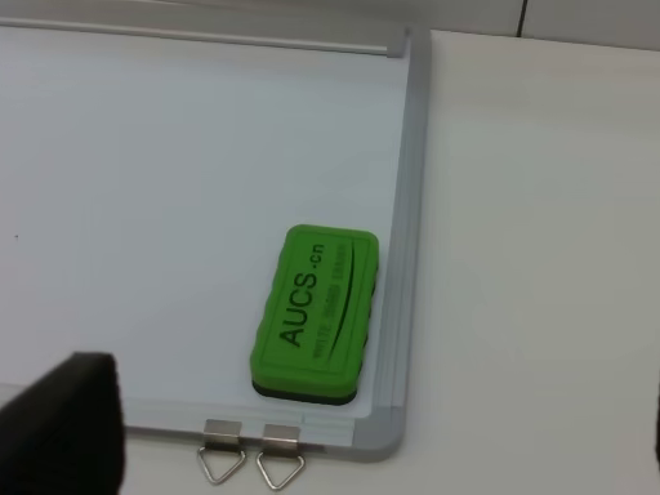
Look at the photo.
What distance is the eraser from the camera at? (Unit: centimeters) 44.8 centimeters
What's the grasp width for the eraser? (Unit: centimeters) 6.0 centimeters
